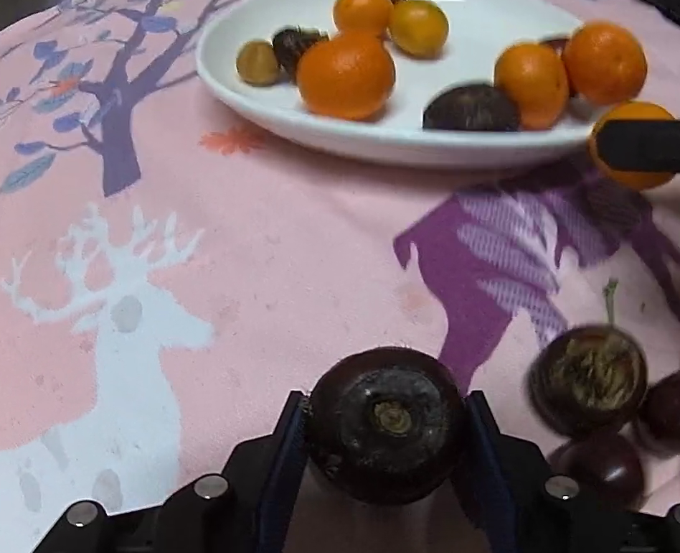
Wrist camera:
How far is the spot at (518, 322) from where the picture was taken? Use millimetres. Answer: 145
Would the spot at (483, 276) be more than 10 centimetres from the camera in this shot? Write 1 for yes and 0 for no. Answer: 1
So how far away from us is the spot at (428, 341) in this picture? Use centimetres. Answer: 14.3
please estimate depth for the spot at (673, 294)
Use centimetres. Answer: 14.6
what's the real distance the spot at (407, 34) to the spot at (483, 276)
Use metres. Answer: 0.166
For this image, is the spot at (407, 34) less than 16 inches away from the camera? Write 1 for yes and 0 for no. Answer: 1
